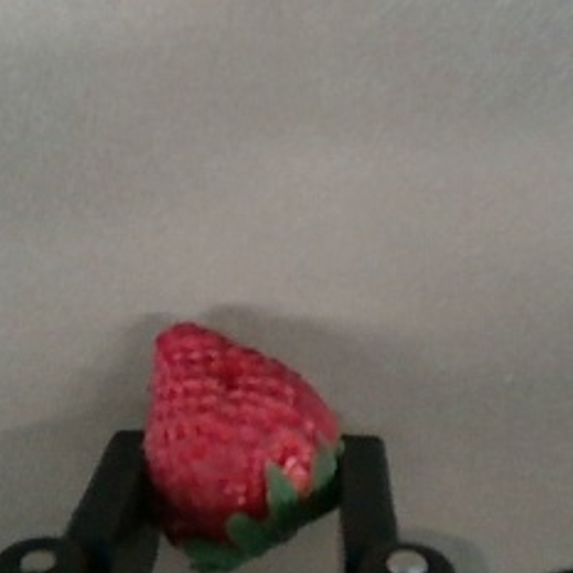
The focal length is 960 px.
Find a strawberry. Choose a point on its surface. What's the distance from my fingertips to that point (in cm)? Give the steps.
Where the fingertips would meet: at (245, 526), depth ≈ 16.4 cm
Strawberry: at (237, 438), depth ≈ 14.1 cm
Ahead = object depth − fingertip depth = 14.1 − 16.4 = -2.3 cm
Right of the fingertips ≈ 0.0 cm
Down from the fingertips ≈ -2.2 cm
Straight-line distance = √(ahead² + right² + down²) = √((-2.3)² + 0.0² + (-2.2)²) = 3.2 cm
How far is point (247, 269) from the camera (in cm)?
16.2
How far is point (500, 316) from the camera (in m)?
0.17
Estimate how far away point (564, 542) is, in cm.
17.4
